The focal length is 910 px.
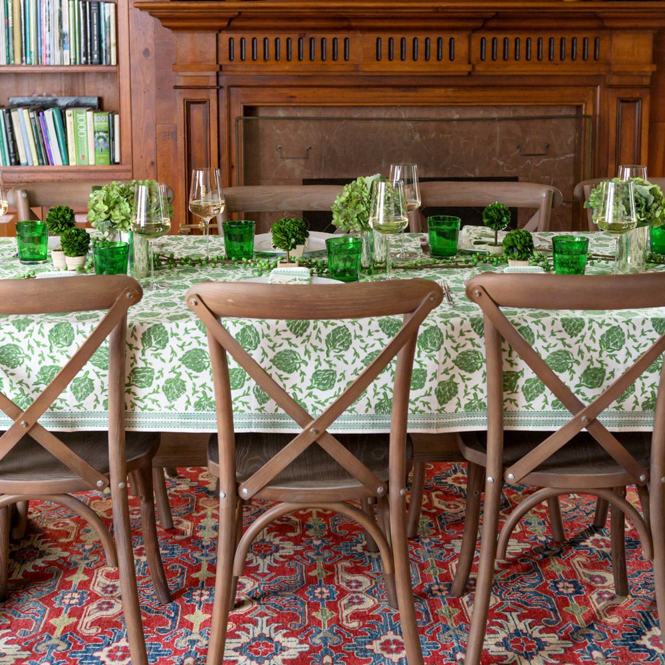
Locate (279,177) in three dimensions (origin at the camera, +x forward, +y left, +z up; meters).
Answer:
(4.08, 0.24, 0.69)

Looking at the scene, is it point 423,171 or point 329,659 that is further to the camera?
point 423,171

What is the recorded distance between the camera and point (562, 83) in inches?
156

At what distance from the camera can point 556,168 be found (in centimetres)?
407

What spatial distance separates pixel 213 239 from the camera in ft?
8.76

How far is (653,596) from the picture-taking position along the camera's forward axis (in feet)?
6.97

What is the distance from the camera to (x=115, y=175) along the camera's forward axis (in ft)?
13.8

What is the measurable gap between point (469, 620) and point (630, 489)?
979mm

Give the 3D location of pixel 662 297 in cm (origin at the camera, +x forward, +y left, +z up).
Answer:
(155, -56, 6)

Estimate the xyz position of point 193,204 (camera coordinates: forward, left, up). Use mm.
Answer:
(2326, 356, 327)

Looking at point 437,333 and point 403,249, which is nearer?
point 437,333

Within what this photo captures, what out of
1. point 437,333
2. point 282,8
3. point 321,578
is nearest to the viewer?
point 437,333

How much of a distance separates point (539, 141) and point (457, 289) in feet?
7.34

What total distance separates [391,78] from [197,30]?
2.78ft

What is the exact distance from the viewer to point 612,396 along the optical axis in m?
1.68

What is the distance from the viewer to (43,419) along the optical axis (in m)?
1.83

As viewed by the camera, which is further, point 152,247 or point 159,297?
point 152,247

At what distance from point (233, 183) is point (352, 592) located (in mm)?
2300

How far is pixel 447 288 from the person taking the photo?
6.58 ft

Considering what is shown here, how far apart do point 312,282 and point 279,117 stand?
2103 millimetres

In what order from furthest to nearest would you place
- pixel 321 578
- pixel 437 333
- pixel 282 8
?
pixel 282 8
pixel 321 578
pixel 437 333

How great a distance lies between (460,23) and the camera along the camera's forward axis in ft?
12.6

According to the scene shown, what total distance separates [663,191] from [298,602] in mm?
1840
